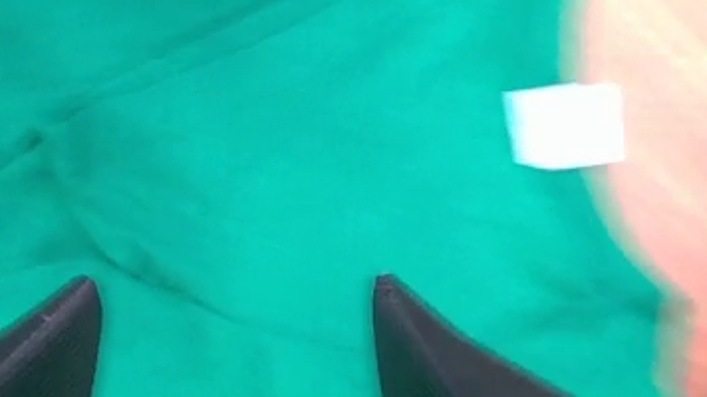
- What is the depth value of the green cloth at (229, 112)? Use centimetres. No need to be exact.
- About 31 centimetres from the camera.
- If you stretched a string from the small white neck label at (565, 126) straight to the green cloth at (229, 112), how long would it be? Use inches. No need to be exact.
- Around 5 inches.
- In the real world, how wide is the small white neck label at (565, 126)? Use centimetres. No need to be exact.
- Something like 3 centimetres.
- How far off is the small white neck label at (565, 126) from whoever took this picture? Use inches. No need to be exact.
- 13 inches or so.
